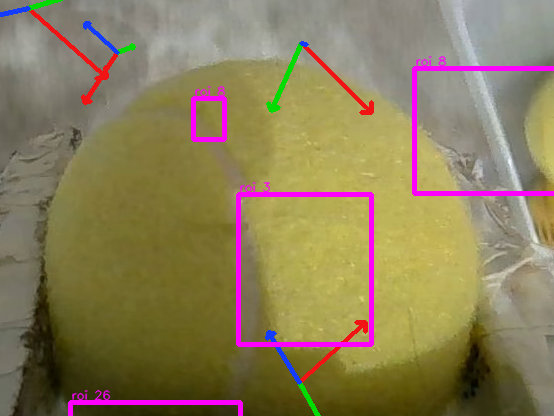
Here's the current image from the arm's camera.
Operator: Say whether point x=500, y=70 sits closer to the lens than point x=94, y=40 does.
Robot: No
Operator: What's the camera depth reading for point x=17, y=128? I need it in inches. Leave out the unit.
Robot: 12.1
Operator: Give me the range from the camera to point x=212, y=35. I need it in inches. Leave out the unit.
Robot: 11.5
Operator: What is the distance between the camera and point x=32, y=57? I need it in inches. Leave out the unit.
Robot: 11.2
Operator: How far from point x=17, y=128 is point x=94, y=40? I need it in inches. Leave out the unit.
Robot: 2.6
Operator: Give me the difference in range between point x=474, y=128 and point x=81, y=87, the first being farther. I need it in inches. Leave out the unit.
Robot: 2.1
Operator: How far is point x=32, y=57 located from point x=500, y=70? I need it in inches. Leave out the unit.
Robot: 9.0
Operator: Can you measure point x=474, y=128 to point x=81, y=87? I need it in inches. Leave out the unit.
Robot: 8.1
